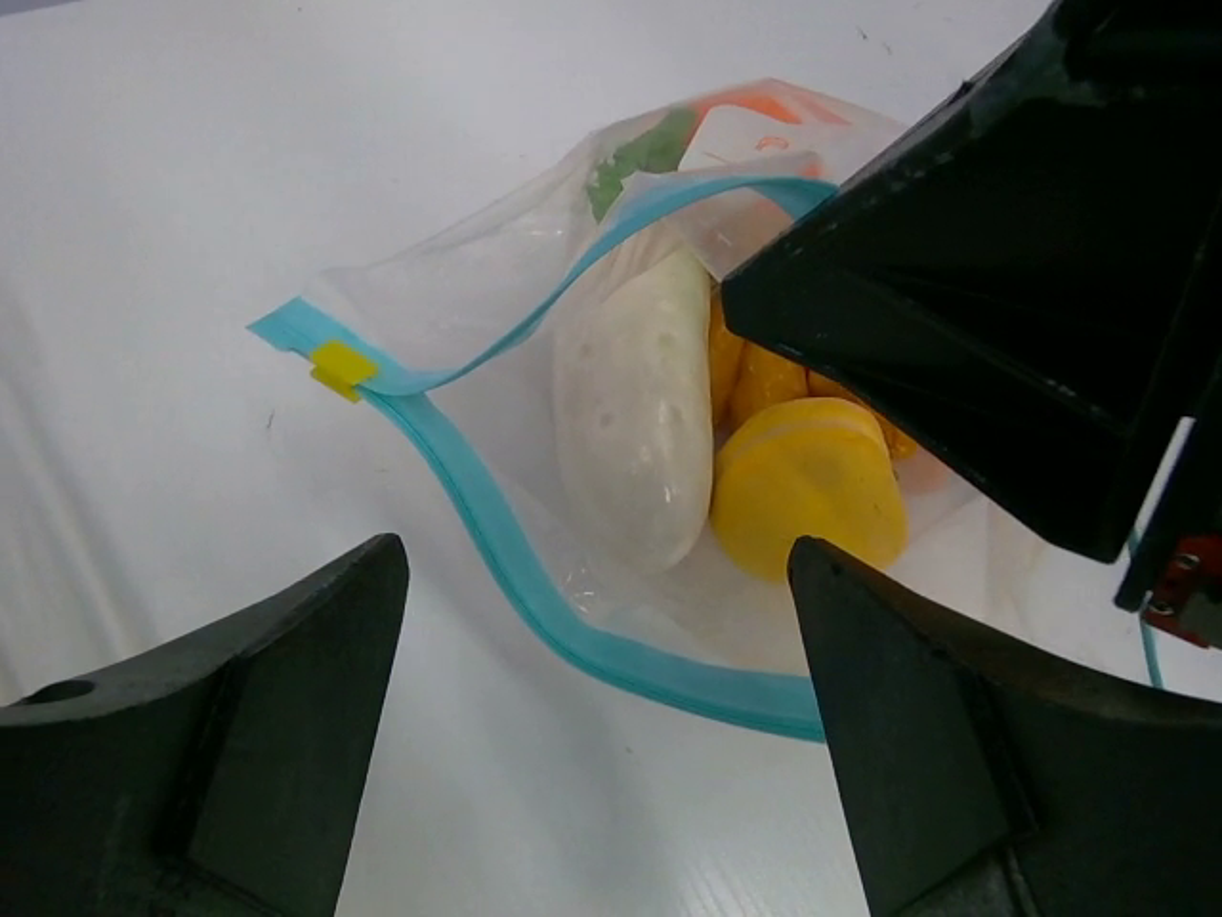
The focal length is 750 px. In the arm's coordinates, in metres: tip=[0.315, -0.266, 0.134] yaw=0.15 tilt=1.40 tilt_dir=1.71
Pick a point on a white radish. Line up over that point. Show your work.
White radish: at (631, 411)
Where the gripper would land: (574, 701)
Offset right in the image ≈ 0.010 m
Offset up in the image ≈ 0.064 m
Image right, in the arm's axes = (cos(yaw), sin(yaw)) = (cos(0.15), sin(0.15)) = (0.989, 0.149)
Image up, in the arm's axes = (-sin(yaw), cos(yaw)) = (-0.149, 0.989)
Move = offset right · image right + offset up · image up = 0.010 · (0.989, 0.149) + 0.064 · (-0.149, 0.989) = (0.000, 0.065) m
Goal = tip + move = (0.315, -0.266) + (0.000, 0.065) = (0.315, -0.201) m
Distance to move = √(0.000² + 0.065²) = 0.065 m
Lined up before the move (within 0.02 m)? 0.065 ≥ 0.02, so no
